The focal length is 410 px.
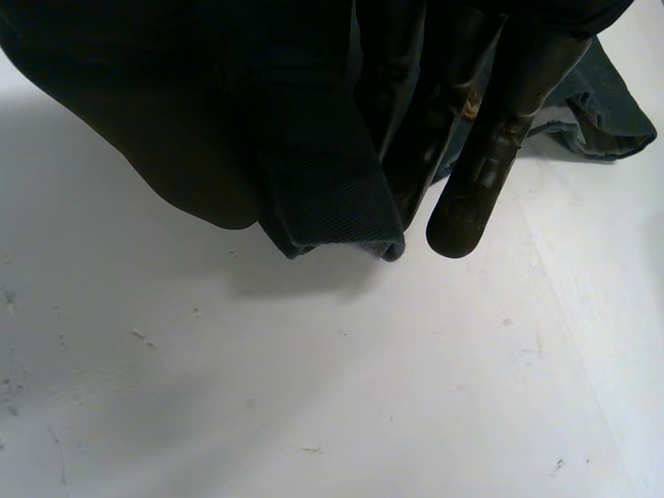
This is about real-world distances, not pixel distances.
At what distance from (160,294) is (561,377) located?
199 mm

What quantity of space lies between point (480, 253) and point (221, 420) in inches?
5.53

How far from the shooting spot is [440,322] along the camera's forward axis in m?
0.172

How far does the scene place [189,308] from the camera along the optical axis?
0.119 meters

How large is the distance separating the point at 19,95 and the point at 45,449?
0.091 m

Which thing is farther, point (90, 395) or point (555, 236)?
point (555, 236)

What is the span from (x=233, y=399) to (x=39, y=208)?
0.244 feet

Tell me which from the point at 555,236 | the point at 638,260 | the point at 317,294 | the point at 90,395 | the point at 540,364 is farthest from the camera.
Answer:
the point at 638,260

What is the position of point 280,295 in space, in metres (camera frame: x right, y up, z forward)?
(-0.016, -0.016, 0.136)

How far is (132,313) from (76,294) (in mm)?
15

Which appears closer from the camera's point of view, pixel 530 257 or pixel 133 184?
pixel 133 184

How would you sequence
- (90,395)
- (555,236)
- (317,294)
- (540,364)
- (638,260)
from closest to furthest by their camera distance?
(90,395)
(317,294)
(540,364)
(555,236)
(638,260)

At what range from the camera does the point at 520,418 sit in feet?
0.602

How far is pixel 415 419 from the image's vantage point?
15.3 cm

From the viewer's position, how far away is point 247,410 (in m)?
0.121

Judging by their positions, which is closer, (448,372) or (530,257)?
(448,372)

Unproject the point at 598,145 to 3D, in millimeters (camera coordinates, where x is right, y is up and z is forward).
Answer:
(182, 68, 274)

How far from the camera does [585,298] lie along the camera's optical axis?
0.790 ft

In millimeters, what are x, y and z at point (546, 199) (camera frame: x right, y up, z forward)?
(131, 28, 245)

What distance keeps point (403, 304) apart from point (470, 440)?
6.2 centimetres

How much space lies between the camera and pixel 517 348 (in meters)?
0.194

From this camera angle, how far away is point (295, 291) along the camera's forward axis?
0.139 metres

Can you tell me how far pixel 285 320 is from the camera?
5.31 inches
